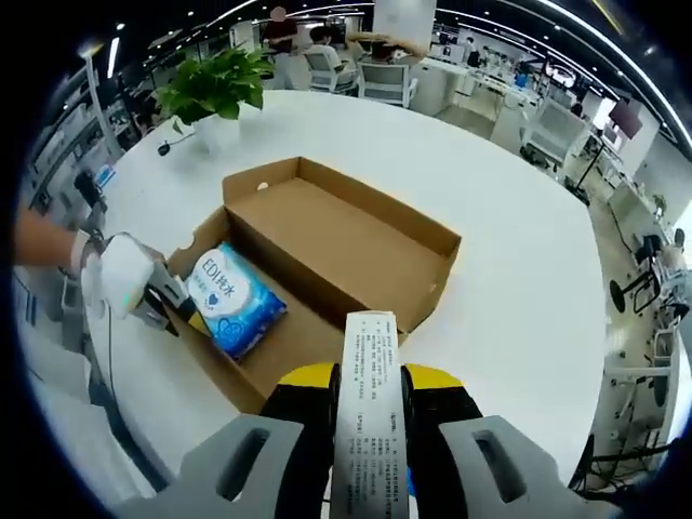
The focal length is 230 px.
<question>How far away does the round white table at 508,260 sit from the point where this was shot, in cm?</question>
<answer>34.9 centimetres.</answer>
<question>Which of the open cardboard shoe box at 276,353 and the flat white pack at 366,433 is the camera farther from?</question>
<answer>That would be the open cardboard shoe box.</answer>
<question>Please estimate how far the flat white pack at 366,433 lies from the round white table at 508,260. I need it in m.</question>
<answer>I get 0.390 metres.</answer>
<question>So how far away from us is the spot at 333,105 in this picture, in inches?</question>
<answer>Close to 27.1 inches.</answer>
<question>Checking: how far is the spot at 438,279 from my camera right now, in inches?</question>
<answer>I'd say 9.9 inches.</answer>
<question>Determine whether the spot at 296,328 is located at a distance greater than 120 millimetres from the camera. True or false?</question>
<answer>true</answer>
